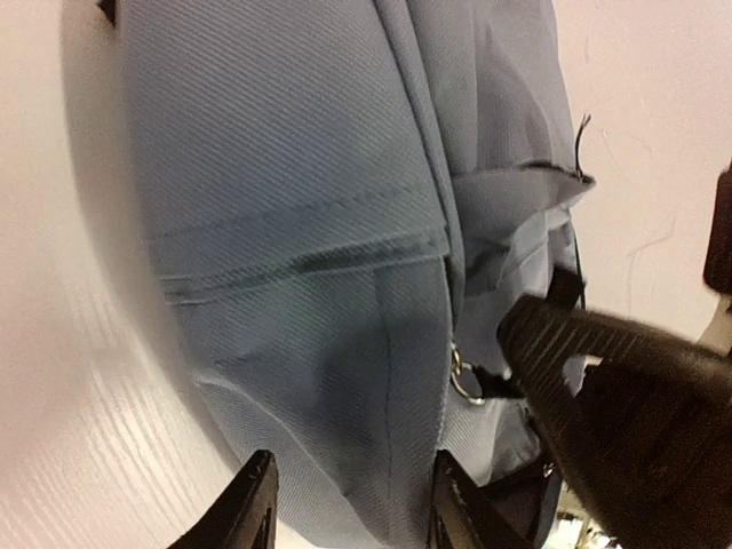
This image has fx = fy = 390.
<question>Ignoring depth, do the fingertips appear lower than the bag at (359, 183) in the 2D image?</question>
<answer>yes</answer>
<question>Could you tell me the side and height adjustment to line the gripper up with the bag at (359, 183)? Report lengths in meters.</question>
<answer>right 0.000, then up 0.063</answer>
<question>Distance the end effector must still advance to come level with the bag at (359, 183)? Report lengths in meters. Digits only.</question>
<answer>0.039</answer>
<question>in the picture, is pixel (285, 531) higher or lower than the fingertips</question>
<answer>lower</answer>
